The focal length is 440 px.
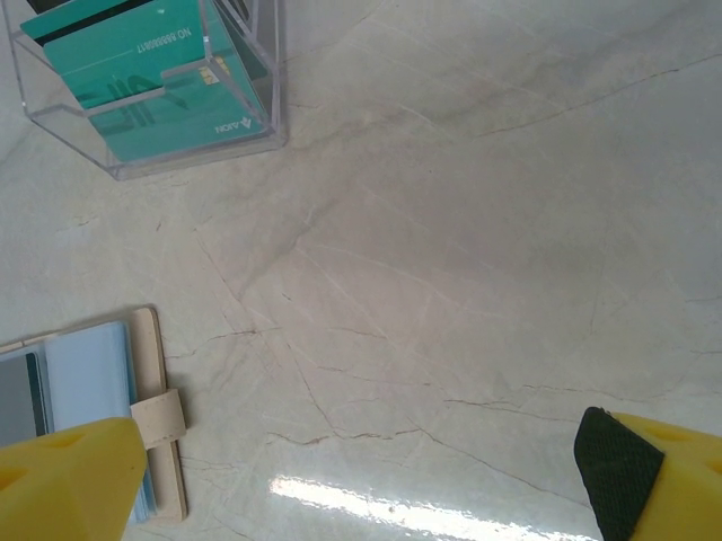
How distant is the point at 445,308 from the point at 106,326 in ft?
0.55

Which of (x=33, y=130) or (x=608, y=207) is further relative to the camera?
(x=33, y=130)

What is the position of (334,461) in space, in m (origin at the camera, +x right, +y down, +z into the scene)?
(-0.009, 0.078, 0.181)

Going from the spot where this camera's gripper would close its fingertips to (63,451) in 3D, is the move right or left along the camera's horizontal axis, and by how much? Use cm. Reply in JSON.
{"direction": "left", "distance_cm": 5.0}

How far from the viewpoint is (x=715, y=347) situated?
132 millimetres

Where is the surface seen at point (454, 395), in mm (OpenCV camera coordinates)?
(36, 45, 162)

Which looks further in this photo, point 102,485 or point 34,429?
point 34,429

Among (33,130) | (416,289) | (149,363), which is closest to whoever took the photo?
(416,289)

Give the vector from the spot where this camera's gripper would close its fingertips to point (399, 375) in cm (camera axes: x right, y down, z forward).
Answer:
(1.5, 0.5, 7.7)

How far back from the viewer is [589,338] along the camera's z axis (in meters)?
0.14

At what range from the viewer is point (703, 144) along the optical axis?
5.26 inches

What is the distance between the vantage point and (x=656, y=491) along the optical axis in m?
0.07

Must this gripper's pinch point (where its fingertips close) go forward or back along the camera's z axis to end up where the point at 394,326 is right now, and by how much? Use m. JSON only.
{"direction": "forward", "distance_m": 0.079}

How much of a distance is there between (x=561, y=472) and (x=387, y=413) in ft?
0.21

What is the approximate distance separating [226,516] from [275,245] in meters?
0.13

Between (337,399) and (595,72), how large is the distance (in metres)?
0.15

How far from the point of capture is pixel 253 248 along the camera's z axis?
0.20 metres

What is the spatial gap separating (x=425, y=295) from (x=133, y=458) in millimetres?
109

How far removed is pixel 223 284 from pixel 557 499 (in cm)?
15.7

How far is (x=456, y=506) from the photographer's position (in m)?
0.16

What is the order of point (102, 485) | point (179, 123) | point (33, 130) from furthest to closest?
point (33, 130) → point (179, 123) → point (102, 485)

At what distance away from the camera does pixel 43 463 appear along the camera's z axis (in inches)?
2.74

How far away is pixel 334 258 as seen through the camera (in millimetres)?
182

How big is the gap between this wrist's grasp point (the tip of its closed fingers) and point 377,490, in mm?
95

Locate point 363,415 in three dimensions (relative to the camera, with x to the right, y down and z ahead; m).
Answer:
(0.003, 0.057, 0.176)

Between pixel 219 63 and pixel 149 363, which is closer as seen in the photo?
pixel 219 63

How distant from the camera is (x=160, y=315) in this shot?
219 millimetres
